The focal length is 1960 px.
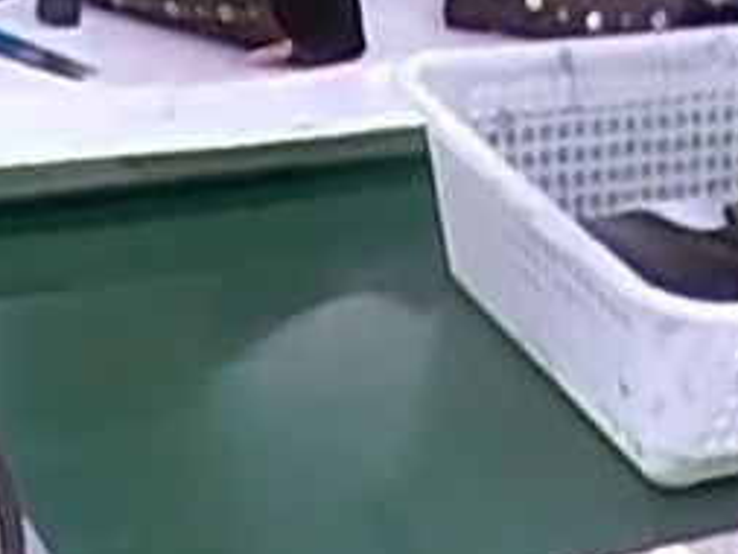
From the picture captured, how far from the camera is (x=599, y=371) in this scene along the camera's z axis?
2.957ft

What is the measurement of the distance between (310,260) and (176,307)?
8.4 centimetres

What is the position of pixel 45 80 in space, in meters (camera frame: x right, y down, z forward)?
(-0.187, -0.113, 1.148)

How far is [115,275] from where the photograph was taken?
1.039 metres

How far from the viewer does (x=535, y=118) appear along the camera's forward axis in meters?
1.061

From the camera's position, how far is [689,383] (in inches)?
33.21

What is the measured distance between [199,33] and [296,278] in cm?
24.5

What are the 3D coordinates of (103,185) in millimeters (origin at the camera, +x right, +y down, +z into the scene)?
(-145, -50, 1083)

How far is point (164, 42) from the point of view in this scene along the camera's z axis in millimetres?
1223

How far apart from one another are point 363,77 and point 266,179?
0.410 feet

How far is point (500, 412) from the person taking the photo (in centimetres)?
101.6

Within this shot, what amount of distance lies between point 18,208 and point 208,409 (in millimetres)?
181

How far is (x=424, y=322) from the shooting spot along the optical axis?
1.036 m

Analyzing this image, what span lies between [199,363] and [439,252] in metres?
0.153

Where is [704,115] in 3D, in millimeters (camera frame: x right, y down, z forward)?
(192, -93, 1122)

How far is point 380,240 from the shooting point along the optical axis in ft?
3.482

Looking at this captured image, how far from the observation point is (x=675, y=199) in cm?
111.3
